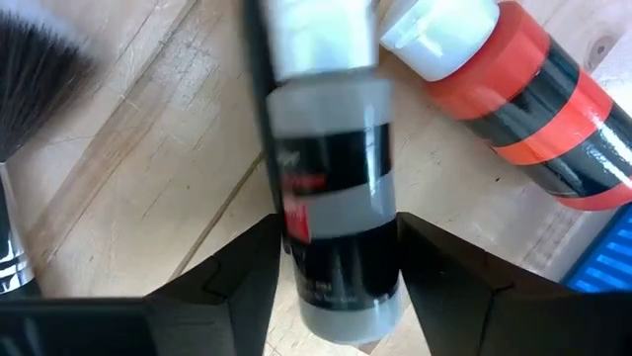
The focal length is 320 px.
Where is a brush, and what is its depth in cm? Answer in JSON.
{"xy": [46, 62], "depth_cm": 8.1}
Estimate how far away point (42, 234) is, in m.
0.101
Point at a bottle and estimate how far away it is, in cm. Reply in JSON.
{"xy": [330, 100], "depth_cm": 7.7}
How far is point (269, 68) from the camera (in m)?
0.095
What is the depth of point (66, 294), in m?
0.106
